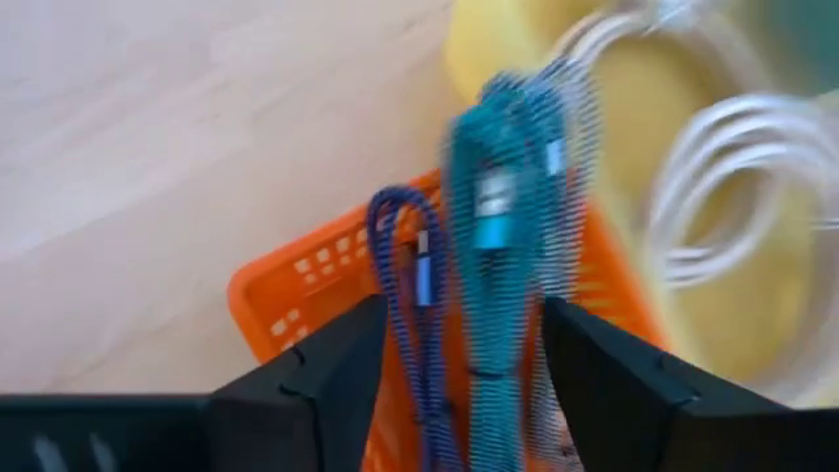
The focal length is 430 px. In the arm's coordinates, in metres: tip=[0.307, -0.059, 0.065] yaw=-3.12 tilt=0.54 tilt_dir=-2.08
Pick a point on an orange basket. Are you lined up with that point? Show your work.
Orange basket: pixel (307, 282)
Where the gripper would land: (441, 310)
Offset right in the picture ≈ -0.038 m
Offset up in the picture ≈ 0.009 m
Picture right, in the arm's axes = (cos(yaw), sin(yaw)) = (cos(-3.12), sin(-3.12)) = (-1.000, -0.022)
Picture up, in the arm's axes = (-sin(yaw), cos(yaw)) = (0.022, -1.000)
Move = offset right × picture right + offset up × picture up = -0.038 × (-1.000, -0.022) + 0.009 × (0.022, -1.000) = (0.038, -0.008) m
Target = tip + move = (0.307, -0.059) + (0.038, -0.008) = (0.345, -0.067) m
Length of the move = √(0.038² + (-0.008)²) = 0.039 m
Lined up (within 0.02 m)? 0.039 ≥ 0.02, so no
